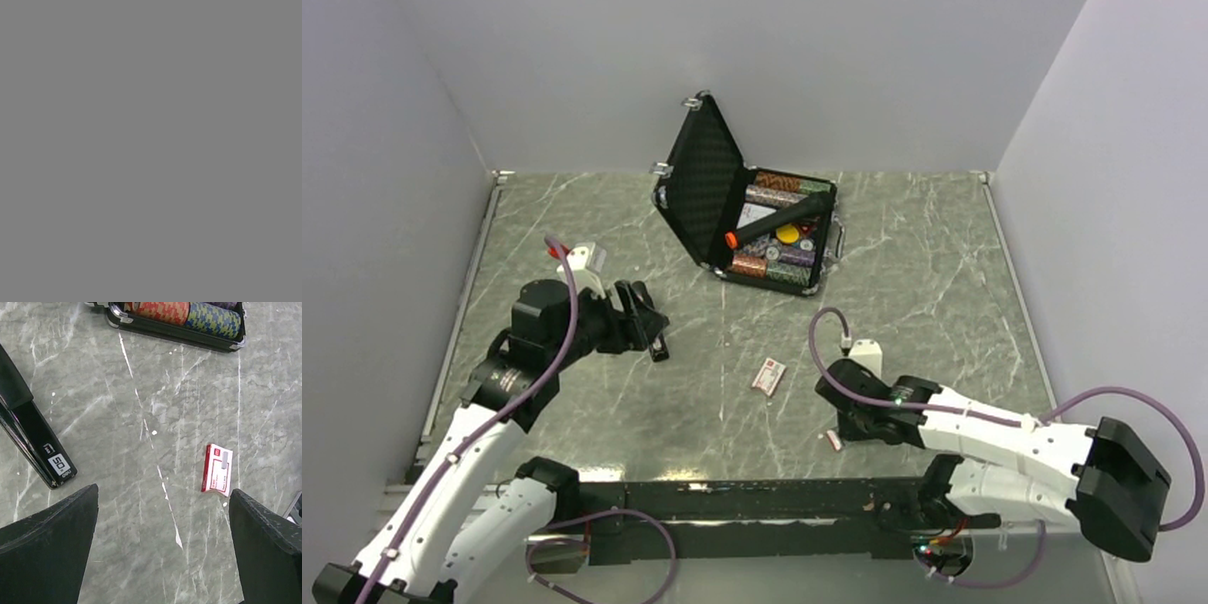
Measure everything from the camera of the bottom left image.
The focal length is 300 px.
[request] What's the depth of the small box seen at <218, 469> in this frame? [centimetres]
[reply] Around 39.9 centimetres
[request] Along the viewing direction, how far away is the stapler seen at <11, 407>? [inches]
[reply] Around 10.3 inches
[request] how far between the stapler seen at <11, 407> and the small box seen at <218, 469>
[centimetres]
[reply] Around 26.1 centimetres
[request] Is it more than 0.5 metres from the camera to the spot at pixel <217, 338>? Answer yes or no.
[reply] No
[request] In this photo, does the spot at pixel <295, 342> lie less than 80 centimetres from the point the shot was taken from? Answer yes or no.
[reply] Yes
